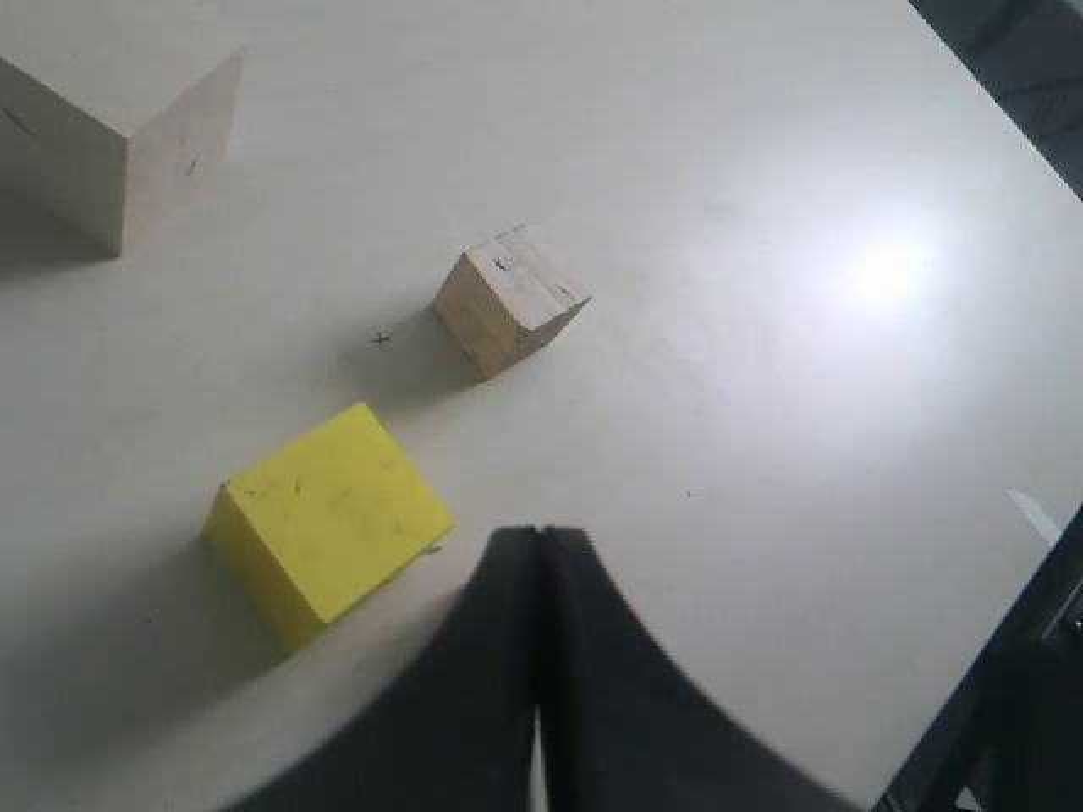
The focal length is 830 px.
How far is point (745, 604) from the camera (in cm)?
42.5
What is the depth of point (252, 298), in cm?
38.7
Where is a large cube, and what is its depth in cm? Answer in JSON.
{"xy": [119, 88], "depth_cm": 31.6}
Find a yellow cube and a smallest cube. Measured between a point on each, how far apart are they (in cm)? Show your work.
Yellow cube: pixel (335, 511), depth: about 29.4 cm
Smallest cube: pixel (505, 300), depth: about 38.6 cm
Offset in the image plane: about 9.9 cm
Depth offset = 38.6 - 29.4 = 9.2 cm
Total distance = sqrt(offset in the image plane^2 + depth offset^2) = sqrt(9.9^2 + 9.2^2) = 13.5 cm
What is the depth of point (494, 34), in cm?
55.1
